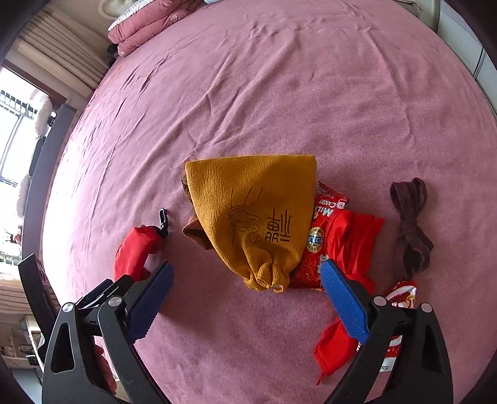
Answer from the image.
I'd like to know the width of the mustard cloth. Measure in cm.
10.2 centimetres.
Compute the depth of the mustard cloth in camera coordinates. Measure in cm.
17.1 centimetres.
